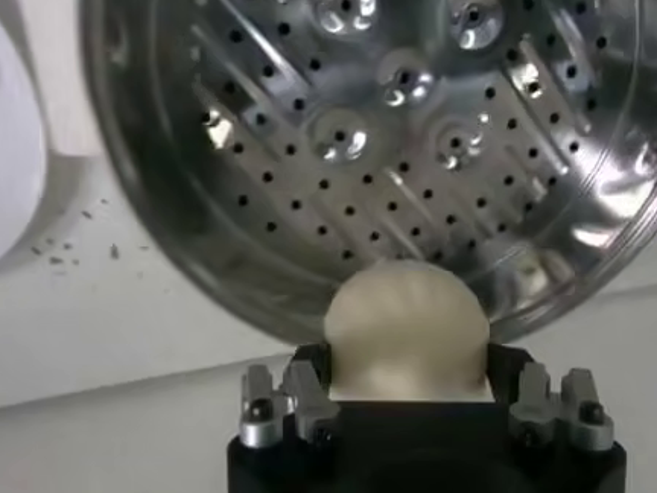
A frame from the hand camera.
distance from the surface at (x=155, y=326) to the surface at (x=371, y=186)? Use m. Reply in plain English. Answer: The distance from the surface at (x=155, y=326) to the surface at (x=371, y=186) is 0.321m.
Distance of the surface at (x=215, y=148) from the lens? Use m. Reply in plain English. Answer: Along the camera's viewing axis, the surface at (x=215, y=148) is 0.310m out.
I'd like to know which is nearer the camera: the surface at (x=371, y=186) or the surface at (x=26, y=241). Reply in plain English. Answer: Of the surface at (x=371, y=186) and the surface at (x=26, y=241), the camera is closer to the surface at (x=371, y=186).
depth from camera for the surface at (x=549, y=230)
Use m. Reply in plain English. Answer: The surface at (x=549, y=230) sits 0.322m from the camera.
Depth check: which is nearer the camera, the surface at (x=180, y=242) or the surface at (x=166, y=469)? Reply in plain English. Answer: In this photo, of the surface at (x=180, y=242) and the surface at (x=166, y=469), the one closer to the camera is the surface at (x=180, y=242).
